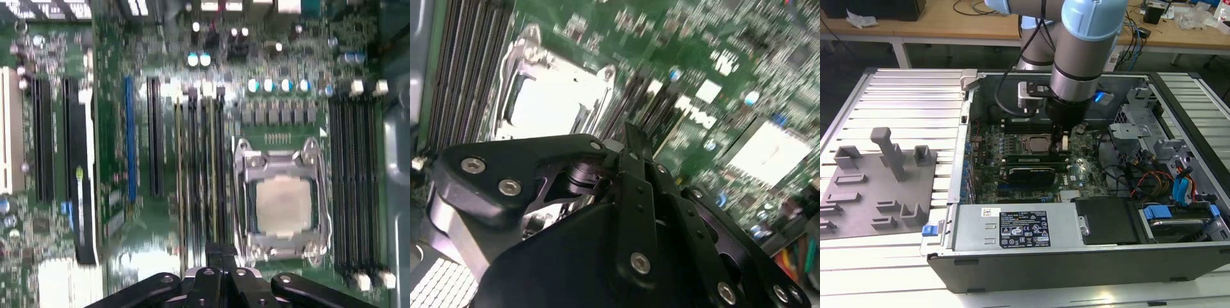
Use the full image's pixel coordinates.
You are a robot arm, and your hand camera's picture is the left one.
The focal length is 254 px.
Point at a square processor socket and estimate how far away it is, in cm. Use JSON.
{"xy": [281, 202], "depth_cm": 19.4}
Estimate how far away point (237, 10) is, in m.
0.185
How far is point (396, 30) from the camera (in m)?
0.189
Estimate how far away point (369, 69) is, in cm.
20.8
